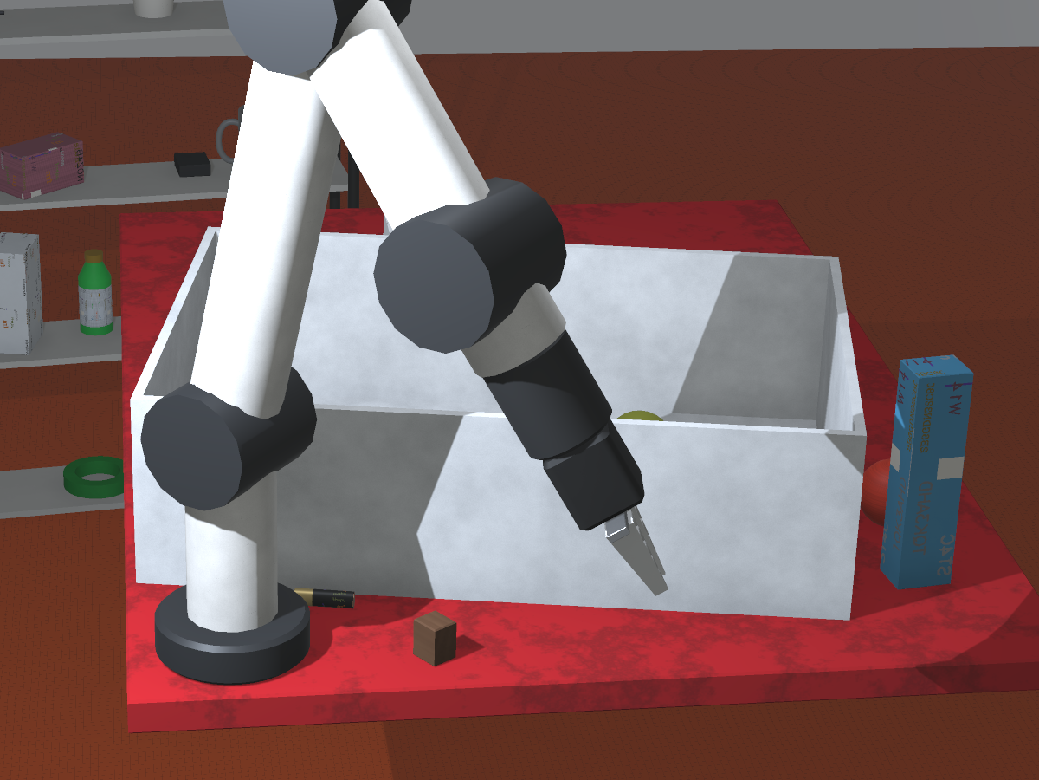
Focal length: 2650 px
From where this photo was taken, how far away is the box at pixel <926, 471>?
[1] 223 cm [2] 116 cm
[1]
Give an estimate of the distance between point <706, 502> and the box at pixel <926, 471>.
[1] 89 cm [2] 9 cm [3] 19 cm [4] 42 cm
[3]
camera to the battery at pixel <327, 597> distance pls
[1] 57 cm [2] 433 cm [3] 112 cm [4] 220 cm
[4]
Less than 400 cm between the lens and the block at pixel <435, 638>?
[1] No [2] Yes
[2]
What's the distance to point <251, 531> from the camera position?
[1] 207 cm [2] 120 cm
[1]
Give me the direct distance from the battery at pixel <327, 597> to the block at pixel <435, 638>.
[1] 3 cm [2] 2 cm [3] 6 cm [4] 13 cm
[4]
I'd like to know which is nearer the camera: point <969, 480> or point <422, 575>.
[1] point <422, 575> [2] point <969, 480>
[1]
